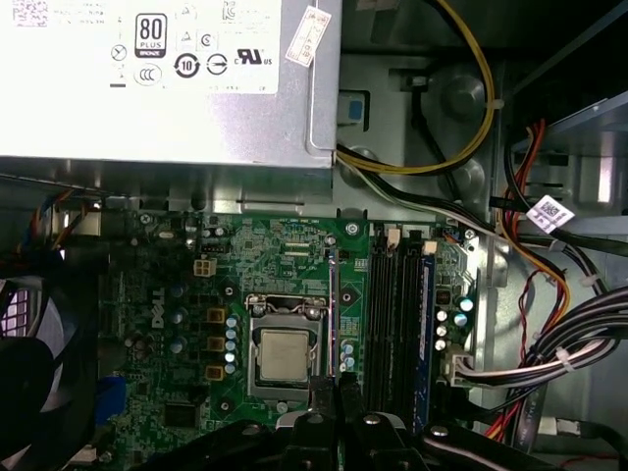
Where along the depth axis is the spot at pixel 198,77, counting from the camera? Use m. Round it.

0.10m

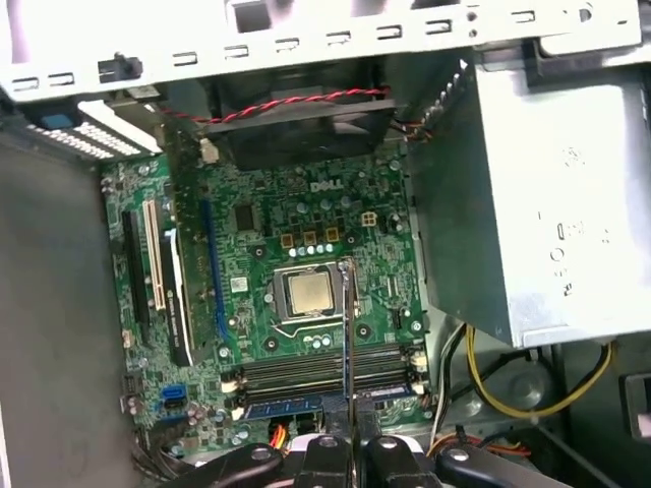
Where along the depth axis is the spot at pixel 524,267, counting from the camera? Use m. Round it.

0.19m

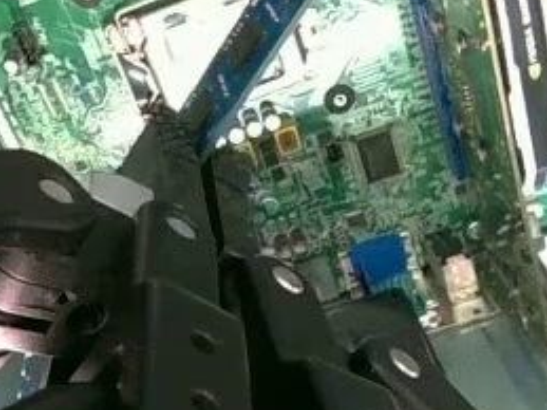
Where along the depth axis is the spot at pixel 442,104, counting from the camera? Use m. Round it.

0.33m

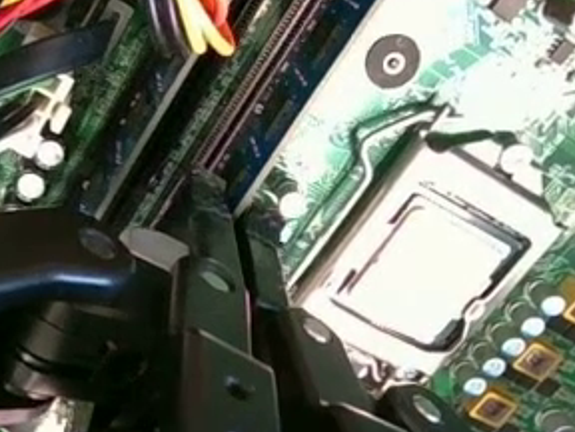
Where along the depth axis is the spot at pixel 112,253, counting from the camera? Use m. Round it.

0.11m

